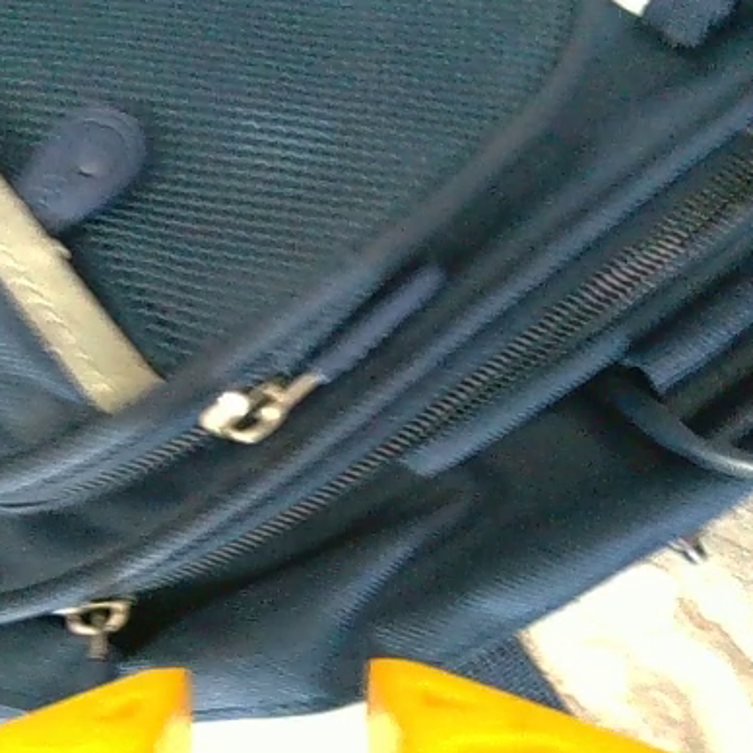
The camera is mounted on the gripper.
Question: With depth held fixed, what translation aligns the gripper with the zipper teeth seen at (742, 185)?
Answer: right by 6.6 cm, up by 5.6 cm

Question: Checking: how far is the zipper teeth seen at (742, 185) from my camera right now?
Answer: 10.7 cm

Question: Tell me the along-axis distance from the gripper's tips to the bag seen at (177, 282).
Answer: 4.3 cm

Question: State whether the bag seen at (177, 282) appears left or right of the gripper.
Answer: left

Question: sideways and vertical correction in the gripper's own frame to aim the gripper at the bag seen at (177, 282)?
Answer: left by 1.5 cm, up by 4.1 cm

